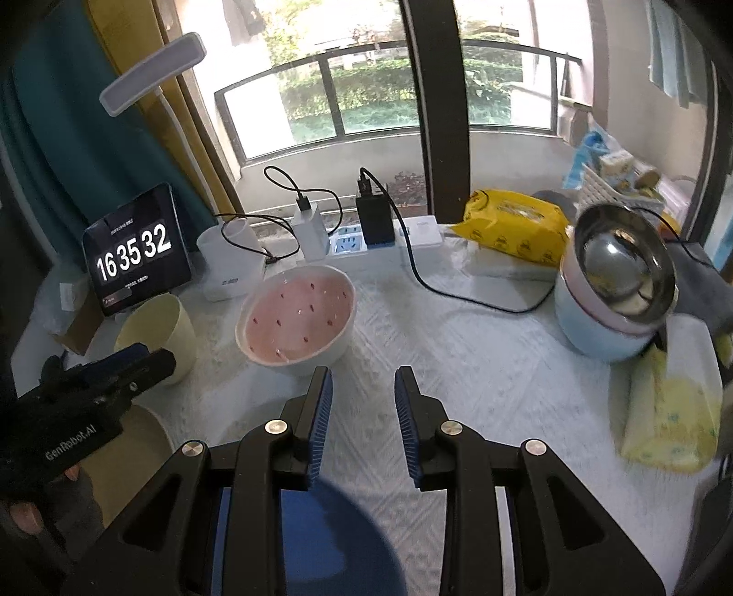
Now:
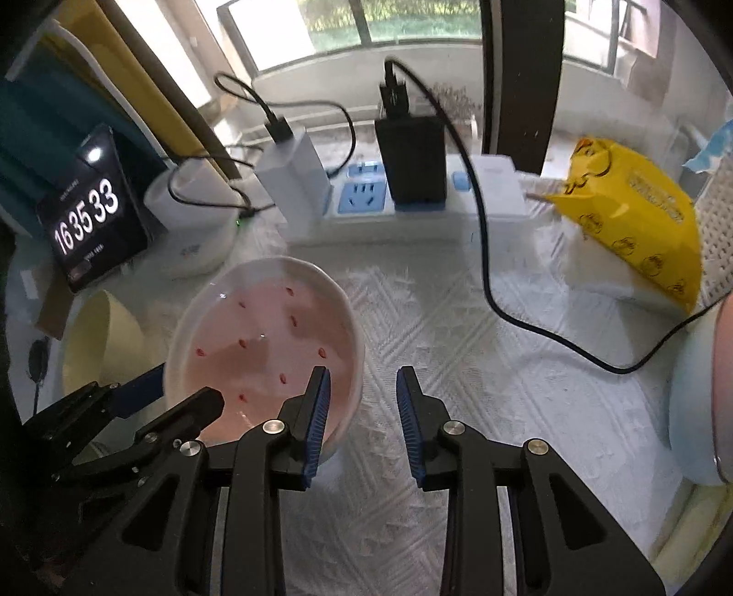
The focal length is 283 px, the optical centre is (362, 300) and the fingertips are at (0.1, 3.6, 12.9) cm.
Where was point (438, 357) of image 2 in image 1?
[396, 318]
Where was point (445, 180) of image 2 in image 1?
[393, 231]
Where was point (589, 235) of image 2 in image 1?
[481, 245]
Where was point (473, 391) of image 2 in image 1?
[419, 333]
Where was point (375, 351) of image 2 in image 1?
[360, 320]
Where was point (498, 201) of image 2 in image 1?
[425, 238]
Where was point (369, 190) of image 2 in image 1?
[352, 240]
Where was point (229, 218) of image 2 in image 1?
[260, 261]
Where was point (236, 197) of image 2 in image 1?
[263, 249]
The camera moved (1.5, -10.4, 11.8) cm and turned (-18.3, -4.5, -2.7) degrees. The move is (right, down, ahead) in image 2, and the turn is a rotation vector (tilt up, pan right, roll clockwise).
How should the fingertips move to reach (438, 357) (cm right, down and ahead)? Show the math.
In image 1: (396, 318)
Lens distortion: small
Without the rotation = (396, 318) rotated by (18.3, 4.5, 2.7) degrees = (422, 228)
Disparity in y = 228 − 357 = -129 px
Pixels from centre = 228 − 300 = -72 px
Depth = (focal length × move down − pixels from centre × move ahead) / disparity = (283 × (-10.4) − (-72) × 11.8) / (-129) = (-2943.2 − (-849.6)) / (-129) = -2093.6 / (-129) = 16.2 cm
Right of the camera ≈ 4.5 cm
Down from the camera ≈ 3.4 cm
From the fingertips = (right, down, depth) − fingertips = (4.5, 3.4, 16.2) − (0.1, 3.6, 12.9) = (4.4, -0.2, 3.3) cm
Between the fingers? no
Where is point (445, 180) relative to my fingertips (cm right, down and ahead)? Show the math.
In image 1: (393, 231)
Lens distortion: too large to triangulate
Estimated depth ≈ 15.6 cm
Right of the camera ≈ 5.0 cm
Down from the camera ≈ -7.2 cm
From the fingertips = (right, down, depth) − fingertips = (5.0, -7.2, 15.6) − (0.1, 3.6, 12.9) = (4.9, -10.8, 2.7) cm
Between the fingers? no
